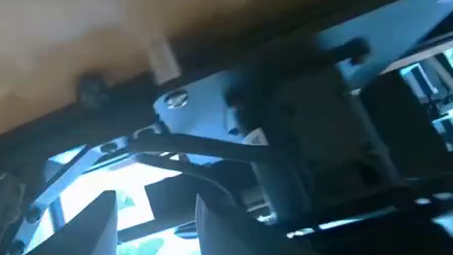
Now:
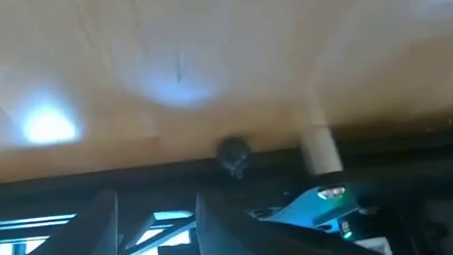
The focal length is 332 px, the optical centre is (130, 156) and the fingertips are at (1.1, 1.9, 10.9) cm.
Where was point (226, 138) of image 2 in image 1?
[81, 77]
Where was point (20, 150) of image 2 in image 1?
out of view
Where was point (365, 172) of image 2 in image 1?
[201, 71]
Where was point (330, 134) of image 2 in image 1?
[168, 45]
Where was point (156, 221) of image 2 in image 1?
[61, 164]
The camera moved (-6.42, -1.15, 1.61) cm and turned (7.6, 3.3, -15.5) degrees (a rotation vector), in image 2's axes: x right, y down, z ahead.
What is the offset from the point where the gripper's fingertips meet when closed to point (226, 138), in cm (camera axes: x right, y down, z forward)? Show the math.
In image 1: (81, 77)
Lens distortion: small
Without the rotation = (81, 77) rotated by (-7.6, -3.3, 15.5) degrees = (80, 109)
Disparity in x = 80 − 226 = -146 px
Pixels from centre = 80 − 130 = -50 px
Depth = (focal length × move right − pixels from centre × move ahead) / disparity = (332 × (-6.42) − (-50) × 1.61) / (-146) = (-2131.44 − (-80.5)) / (-146) = -2050.94 / (-146) = 14.0 cm
Right of the camera = (x − centre x) × depth / focal length = (226 − 130) × 14.0 / 332 = 4.0 cm
Down from the camera = (y − centre y) × depth / focal length = (138 − 156) × 14.0 / 332 = -0.8 cm
From the fingertips = (right, down, depth) − fingertips = (4.0, -0.8, 14.0) − (1.1, 1.9, 10.9) = (2.9, -2.7, 3.1) cm
Would the fingertips close on that exact spot? no
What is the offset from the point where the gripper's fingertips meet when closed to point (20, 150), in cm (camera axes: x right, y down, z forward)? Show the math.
In image 1: out of view, so can't triangulate
Depth by eye ≈ 12.9 cm
Right of the camera = (x − centre x) × depth / focal length = (20 − 130) × 12.9 / 332 = -4.3 cm
Down from the camera = (y − centre y) × depth / focal length = (150 − 156) × 12.9 / 332 = -0.2 cm
From the fingertips = (right, down, depth) − fingertips = (-4.3, -0.2, 12.9) − (1.1, 1.9, 10.9) = (-5.4, -2.1, 2.0) cm
Would the fingertips close on that exact spot? no
